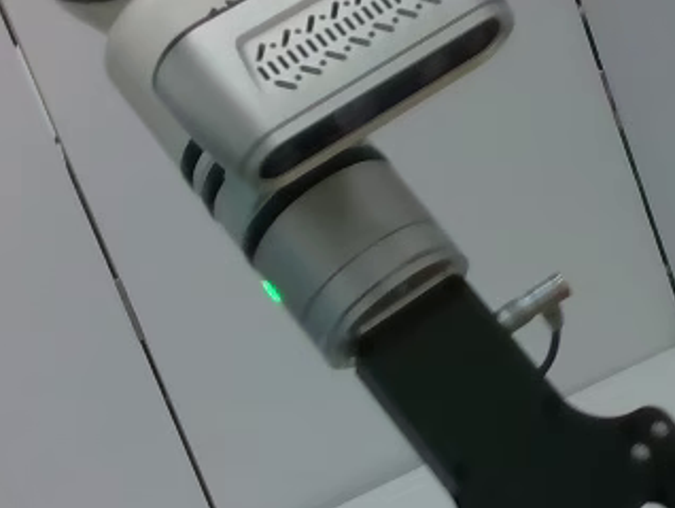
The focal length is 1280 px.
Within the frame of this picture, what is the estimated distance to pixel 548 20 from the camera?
3.152 feet

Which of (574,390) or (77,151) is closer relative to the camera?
(77,151)

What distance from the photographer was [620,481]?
1.315ft

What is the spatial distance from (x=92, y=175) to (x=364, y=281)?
49.5cm

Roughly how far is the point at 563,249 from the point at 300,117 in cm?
63.1

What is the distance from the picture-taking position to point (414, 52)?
0.372m

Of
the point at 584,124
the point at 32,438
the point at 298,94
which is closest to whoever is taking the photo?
the point at 298,94

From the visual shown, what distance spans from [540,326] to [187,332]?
26.5 cm

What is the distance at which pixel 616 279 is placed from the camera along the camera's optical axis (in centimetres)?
98.7

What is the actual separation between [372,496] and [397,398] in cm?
52.1

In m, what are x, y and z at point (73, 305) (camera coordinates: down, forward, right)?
(0.034, 0.869, -0.172)

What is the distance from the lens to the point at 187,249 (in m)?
0.886

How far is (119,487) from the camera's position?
2.886 ft

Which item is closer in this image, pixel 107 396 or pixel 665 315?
pixel 107 396

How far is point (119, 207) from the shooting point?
87.3 cm

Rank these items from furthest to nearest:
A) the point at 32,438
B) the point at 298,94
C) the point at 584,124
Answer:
the point at 584,124 > the point at 32,438 > the point at 298,94

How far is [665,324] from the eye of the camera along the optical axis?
999 mm

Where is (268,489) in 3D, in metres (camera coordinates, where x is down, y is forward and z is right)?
(0.165, 0.907, -0.048)

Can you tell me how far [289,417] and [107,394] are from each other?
125 millimetres

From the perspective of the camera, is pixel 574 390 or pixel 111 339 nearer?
pixel 111 339

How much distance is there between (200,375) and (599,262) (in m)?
0.319

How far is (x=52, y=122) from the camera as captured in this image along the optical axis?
0.861 meters

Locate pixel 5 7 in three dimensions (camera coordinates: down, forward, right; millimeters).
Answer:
(-155, 852, -207)
